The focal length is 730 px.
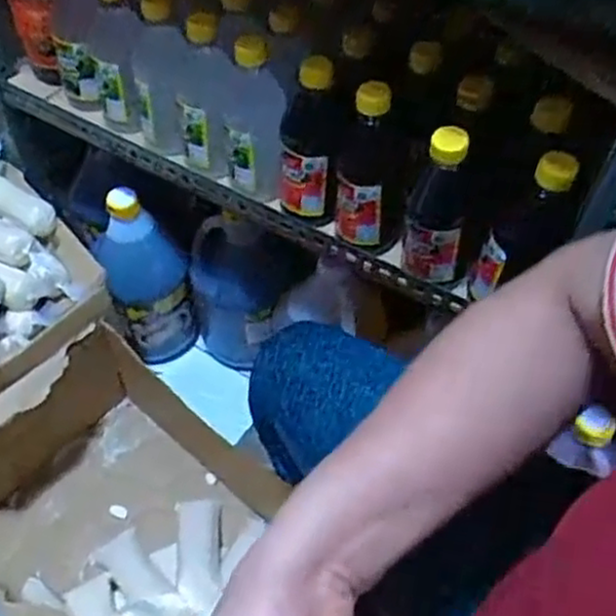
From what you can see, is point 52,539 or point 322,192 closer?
point 322,192

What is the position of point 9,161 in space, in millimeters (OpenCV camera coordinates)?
(-426, -209, 1012)

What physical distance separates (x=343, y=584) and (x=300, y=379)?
0.268m

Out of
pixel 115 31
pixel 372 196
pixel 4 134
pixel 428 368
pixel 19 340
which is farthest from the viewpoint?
pixel 4 134

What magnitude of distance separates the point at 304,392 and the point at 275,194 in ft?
0.743

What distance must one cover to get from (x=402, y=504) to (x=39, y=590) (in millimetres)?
652

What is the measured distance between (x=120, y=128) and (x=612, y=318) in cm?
63.6

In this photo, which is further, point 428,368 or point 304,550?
point 428,368

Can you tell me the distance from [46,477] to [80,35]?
58.0 centimetres

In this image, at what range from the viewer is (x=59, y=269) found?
904 millimetres

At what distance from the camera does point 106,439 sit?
101.3 centimetres

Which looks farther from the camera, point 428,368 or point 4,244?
point 4,244

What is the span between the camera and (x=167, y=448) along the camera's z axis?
3.334 feet

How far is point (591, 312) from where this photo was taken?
378mm

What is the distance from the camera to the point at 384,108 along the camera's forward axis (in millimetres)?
620

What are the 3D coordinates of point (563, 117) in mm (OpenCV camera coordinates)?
(205, -153, 608)

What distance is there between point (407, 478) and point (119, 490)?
0.692m

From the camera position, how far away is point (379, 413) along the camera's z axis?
0.382 m

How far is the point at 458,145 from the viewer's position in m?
0.566

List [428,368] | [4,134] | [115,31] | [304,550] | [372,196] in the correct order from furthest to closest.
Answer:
[4,134]
[115,31]
[372,196]
[428,368]
[304,550]

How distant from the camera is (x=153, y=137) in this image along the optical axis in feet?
2.640

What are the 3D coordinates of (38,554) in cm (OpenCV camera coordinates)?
(-34.5, 31.6, 90.5)

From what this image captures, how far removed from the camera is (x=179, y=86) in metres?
0.720
